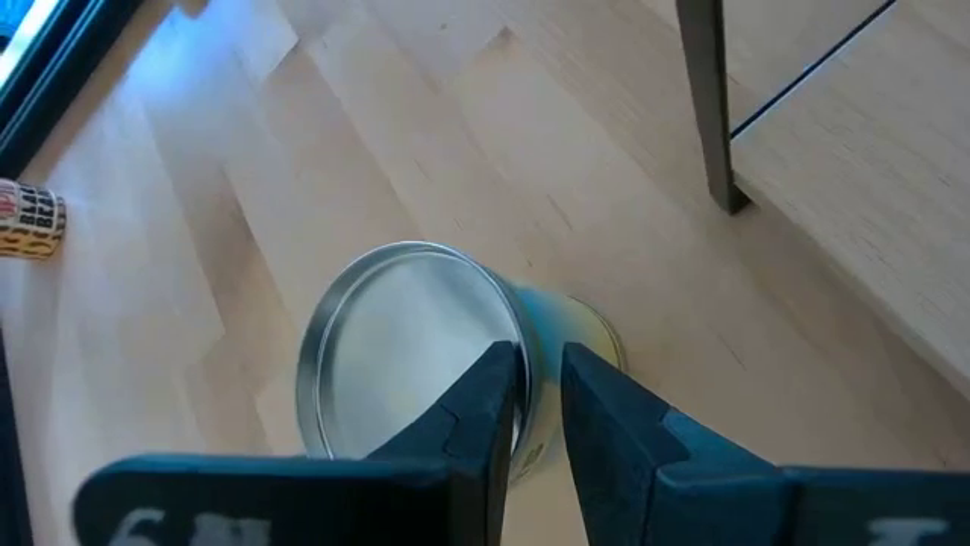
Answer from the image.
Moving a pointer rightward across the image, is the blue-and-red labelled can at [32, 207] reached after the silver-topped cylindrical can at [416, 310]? No.
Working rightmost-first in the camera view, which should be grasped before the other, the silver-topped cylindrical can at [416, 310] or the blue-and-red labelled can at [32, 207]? The silver-topped cylindrical can.
